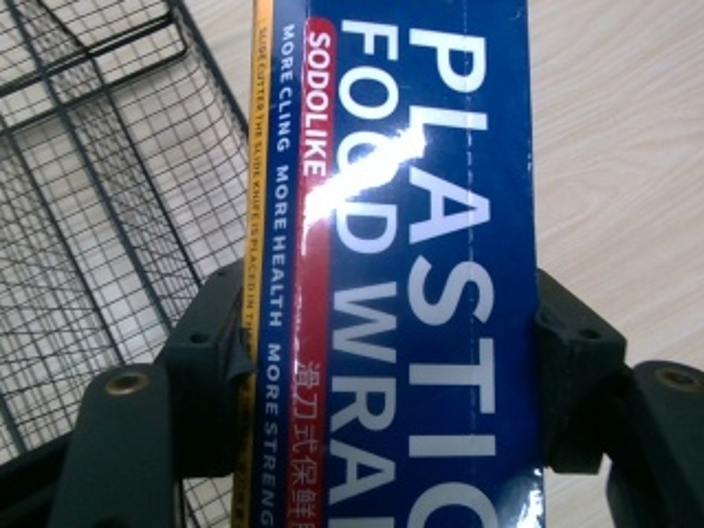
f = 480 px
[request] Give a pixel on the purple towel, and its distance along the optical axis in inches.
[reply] not found
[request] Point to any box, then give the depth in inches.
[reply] (412,273), 3.2 inches
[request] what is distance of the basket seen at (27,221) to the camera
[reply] 13.1 inches
